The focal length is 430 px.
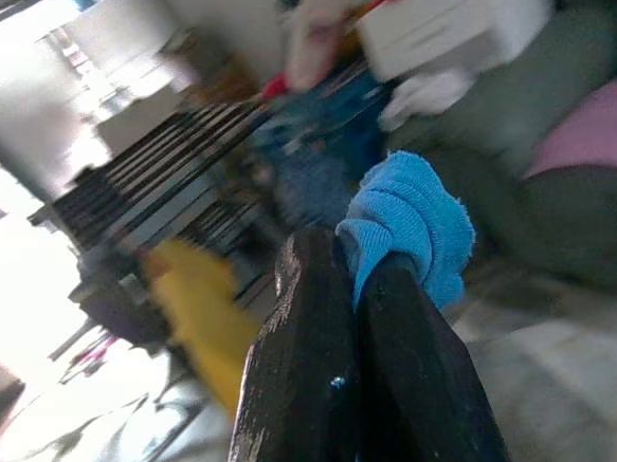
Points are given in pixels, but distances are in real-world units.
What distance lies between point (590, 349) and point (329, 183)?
2.326 feet

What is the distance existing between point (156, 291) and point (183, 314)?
8.3cm

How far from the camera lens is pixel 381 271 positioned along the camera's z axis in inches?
2.84

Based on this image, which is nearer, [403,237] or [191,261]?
[403,237]

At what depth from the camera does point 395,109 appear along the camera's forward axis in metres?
1.154

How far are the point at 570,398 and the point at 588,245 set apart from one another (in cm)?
33.3

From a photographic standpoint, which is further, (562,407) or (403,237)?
(562,407)

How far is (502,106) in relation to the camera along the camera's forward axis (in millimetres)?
932

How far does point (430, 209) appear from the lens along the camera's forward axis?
9.4 centimetres

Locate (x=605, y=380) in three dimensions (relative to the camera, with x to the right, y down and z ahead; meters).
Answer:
(0.641, 0.322, 0.914)

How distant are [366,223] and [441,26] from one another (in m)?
1.162

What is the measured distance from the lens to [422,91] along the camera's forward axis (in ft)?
3.581

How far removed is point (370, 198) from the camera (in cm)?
8.7

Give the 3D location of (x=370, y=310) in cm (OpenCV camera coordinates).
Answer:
(1.0, 1.2, 6.7)

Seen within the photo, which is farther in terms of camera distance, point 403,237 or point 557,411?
point 557,411

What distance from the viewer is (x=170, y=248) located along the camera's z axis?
2.984ft

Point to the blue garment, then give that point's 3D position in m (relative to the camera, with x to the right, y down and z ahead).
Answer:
(411, 220), at (0.021, -0.002, 0.086)

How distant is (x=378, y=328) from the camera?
0.065 metres
